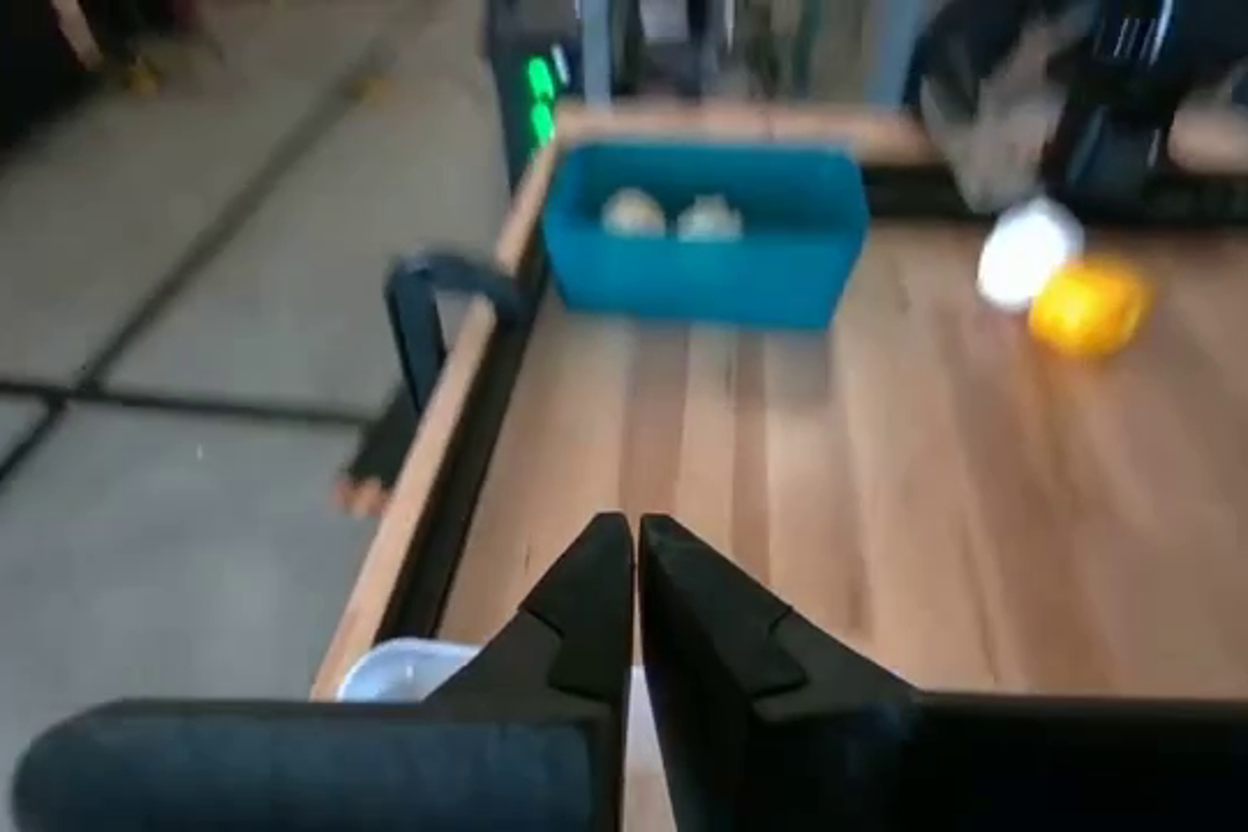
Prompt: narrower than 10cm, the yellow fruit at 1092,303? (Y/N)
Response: Y

